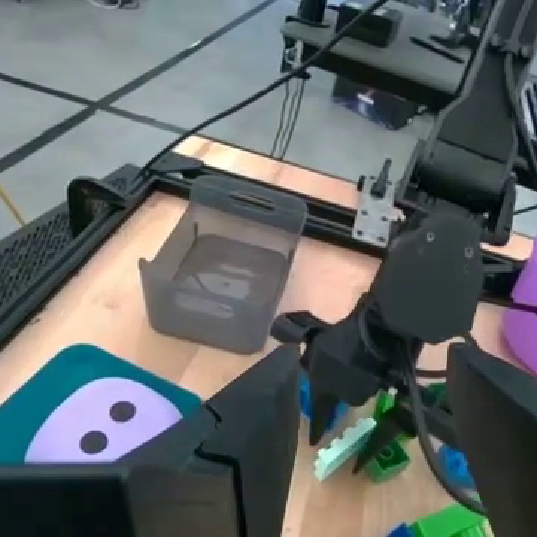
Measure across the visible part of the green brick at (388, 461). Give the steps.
Actual size ≈ 3.8 cm
Edge pixels: (368, 475), (404, 451)
Size in the image = √((404 − 368)² + (475 − 451)²) = 43 px
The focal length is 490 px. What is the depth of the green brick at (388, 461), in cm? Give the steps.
Depth = focal length × actual size ÷ size in the image = 490 × 3.8 ÷ 43 = 43.3 cm
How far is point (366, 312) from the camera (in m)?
0.332
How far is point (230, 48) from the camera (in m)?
3.577
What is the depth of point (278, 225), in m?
0.597
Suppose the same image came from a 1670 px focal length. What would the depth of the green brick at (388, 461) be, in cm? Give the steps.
Depth = focal length × actual size ÷ size in the image = 1670 × 3.8 ÷ 43 = 147.6 cm
